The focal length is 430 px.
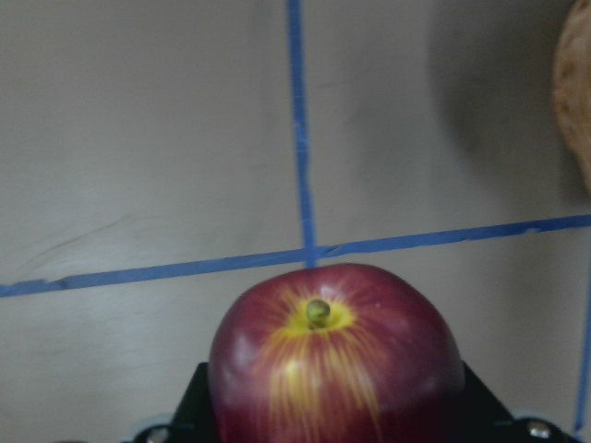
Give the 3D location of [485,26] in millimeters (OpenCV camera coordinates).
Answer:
(130, -136, 297)

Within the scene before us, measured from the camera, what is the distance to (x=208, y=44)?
0.280 metres

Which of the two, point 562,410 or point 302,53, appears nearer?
point 302,53

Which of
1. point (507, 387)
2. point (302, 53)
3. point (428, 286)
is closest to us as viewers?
point (302, 53)

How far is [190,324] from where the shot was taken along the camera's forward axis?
323mm

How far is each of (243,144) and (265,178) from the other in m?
0.028

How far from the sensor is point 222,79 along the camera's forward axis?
0.286m

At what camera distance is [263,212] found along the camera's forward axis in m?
0.310

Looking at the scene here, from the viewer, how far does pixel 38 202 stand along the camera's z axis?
0.291 m

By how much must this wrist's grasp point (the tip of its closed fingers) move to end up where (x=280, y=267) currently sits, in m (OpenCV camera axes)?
(-0.025, -0.023, 0.161)

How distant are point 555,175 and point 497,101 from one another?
0.253 ft

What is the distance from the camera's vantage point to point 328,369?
0.379ft

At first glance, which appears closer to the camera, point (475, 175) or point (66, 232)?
point (66, 232)

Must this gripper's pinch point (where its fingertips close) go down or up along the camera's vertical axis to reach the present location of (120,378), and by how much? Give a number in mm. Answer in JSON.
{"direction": "down", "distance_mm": 62}

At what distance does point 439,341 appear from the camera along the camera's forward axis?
12.9cm

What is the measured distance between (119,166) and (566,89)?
0.300 metres

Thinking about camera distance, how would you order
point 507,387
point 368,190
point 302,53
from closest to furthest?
point 302,53 → point 368,190 → point 507,387

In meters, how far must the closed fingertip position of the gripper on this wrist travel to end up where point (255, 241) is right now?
0.165

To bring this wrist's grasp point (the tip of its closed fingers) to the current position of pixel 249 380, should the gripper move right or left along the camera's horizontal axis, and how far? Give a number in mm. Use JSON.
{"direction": "left", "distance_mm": 25}

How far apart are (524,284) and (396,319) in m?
0.271

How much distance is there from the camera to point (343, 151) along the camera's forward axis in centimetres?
30.6

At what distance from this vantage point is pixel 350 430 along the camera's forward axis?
109 mm

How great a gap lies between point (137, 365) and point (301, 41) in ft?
0.864

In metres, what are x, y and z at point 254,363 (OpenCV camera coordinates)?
(-0.012, 0.040, 0.120)

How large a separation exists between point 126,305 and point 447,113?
271 mm

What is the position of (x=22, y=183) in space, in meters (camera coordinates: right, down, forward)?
(-0.184, -0.026, 0.287)

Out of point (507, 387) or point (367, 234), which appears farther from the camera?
point (507, 387)
